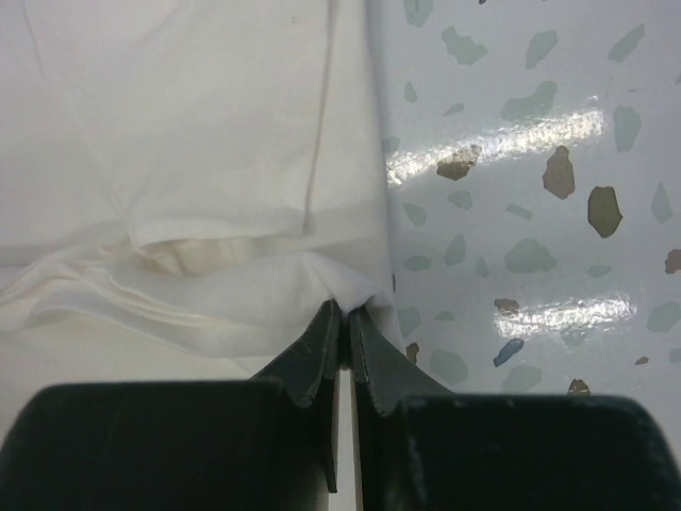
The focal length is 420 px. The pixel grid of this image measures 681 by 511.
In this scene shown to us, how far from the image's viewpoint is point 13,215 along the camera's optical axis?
0.209 metres

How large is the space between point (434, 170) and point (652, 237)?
90mm

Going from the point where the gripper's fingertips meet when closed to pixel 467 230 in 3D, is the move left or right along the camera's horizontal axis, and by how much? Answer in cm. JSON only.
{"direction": "right", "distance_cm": 5.2}

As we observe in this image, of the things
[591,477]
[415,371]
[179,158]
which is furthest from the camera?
[179,158]

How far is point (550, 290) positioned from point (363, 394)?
5.21 inches

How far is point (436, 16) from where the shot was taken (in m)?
0.168

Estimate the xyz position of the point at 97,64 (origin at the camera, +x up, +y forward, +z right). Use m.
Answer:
(0.092, 0.192, -0.117)

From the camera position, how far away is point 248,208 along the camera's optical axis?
184 mm

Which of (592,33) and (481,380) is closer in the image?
(592,33)

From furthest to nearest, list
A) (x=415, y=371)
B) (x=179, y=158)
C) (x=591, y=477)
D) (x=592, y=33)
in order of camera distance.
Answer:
1. (x=179, y=158)
2. (x=592, y=33)
3. (x=415, y=371)
4. (x=591, y=477)

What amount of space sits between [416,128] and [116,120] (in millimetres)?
137

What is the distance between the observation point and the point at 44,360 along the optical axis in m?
0.220

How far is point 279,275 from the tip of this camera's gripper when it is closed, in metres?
0.034

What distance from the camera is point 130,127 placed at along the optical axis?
191 millimetres

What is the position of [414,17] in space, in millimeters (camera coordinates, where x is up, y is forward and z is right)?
(100, 169, 27)

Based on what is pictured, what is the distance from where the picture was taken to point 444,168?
177 mm

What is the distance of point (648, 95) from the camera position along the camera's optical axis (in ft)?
0.514

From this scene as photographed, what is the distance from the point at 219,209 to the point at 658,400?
204 millimetres

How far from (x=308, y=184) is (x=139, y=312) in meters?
0.095

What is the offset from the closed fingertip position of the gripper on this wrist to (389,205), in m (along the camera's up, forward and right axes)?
(0.042, 0.034, 0.019)

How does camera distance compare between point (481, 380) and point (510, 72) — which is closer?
point (510, 72)

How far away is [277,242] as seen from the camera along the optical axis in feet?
0.610

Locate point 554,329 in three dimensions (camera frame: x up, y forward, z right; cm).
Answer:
(-2.9, 17.7, 8.8)

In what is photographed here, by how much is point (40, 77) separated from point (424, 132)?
0.603 feet

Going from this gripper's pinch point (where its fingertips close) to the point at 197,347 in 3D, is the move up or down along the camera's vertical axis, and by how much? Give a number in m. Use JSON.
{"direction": "down", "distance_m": 0.020}

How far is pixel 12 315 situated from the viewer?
0.202m

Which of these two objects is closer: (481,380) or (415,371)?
(415,371)
